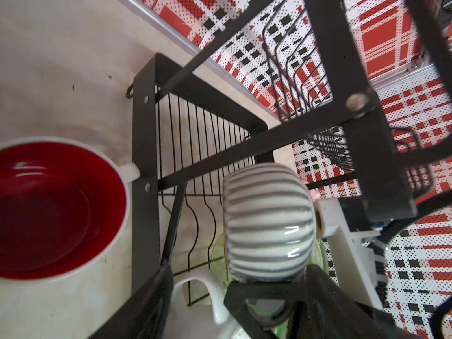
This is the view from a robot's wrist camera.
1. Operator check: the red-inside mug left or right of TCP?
Hmm, left.
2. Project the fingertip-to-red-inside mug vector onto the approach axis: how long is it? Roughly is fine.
Something like 8 cm.
